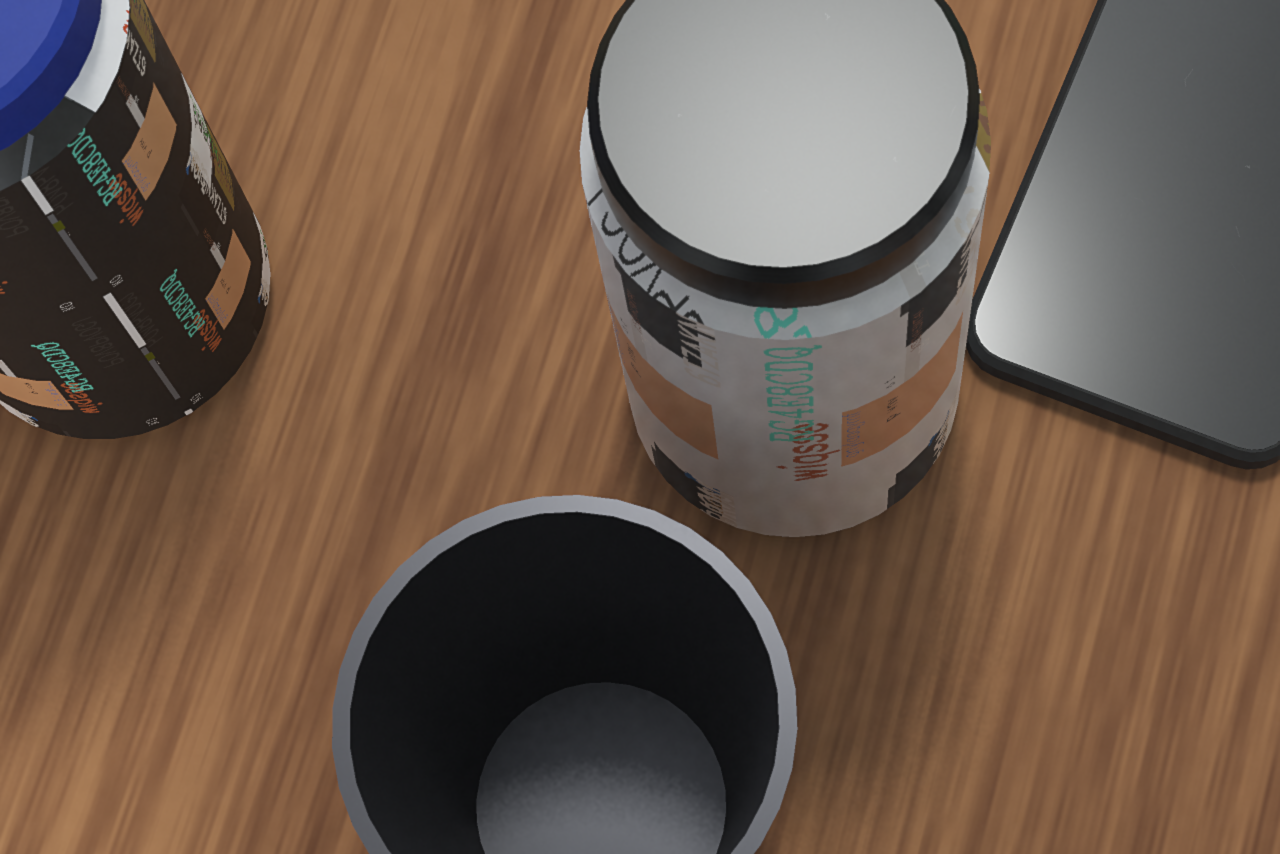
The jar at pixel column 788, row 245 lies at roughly 42.6cm from the camera.
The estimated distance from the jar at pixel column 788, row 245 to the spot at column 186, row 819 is 19.8cm.
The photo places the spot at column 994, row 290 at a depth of 56.4cm.
